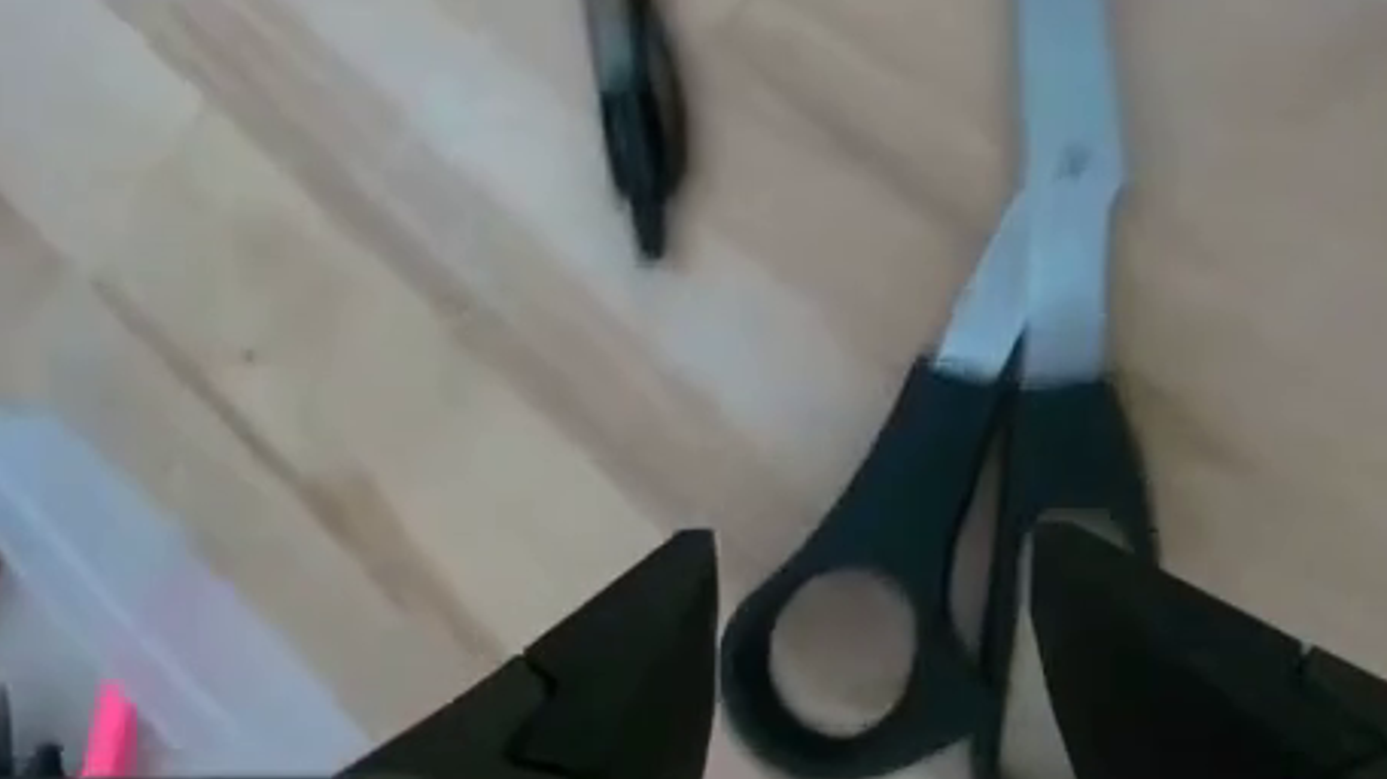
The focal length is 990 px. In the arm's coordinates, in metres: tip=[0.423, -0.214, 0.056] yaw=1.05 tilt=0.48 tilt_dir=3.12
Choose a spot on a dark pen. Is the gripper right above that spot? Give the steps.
Dark pen: pixel (643, 120)
Spot straight below the gripper: (907, 529)
Offset right in the image ≈ -0.042 m
Offset up in the image ≈ 0.065 m
Image right, in the arm's axes = (cos(yaw), sin(yaw)) = (cos(1.05), sin(1.05)) = (0.498, 0.867)
Image up, in the arm's axes = (-sin(yaw), cos(yaw)) = (-0.867, 0.498)
Move = offset right × image right + offset up × image up = -0.042 × (0.498, 0.867) + 0.065 × (-0.867, 0.498) = (-0.077, -0.004) m
Goal = tip + move = (0.423, -0.214) + (-0.077, -0.004) = (0.346, -0.218) m
Distance to move = √((-0.077)² + (-0.004)²) = 0.077 m
Lined up (within 0.02 m)? 0.077 ≥ 0.02, so no
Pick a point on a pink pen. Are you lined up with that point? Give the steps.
Pink pen: pixel (111, 737)
Spot straight below the gripper: (907, 529)
Offset right in the image ≈ -0.152 m
Offset up in the image ≈ -0.044 m
Image right, in the arm's axes = (cos(yaw), sin(yaw)) = (cos(1.05), sin(1.05)) = (0.498, 0.867)
Image up, in the arm's axes = (-sin(yaw), cos(yaw)) = (-0.867, 0.498)
Move = offset right × image right + offset up × image up = -0.152 × (0.498, 0.867) + (-0.044) × (-0.867, 0.498) = (-0.038, -0.154) m
Goal = tip + move = (0.423, -0.214) + (-0.038, -0.154) = (0.385, -0.368) m
Distance to move = √((-0.038)² + (-0.154)²) = 0.159 m
Lined up (within 0.02 m)? 0.159 ≥ 0.02, so no
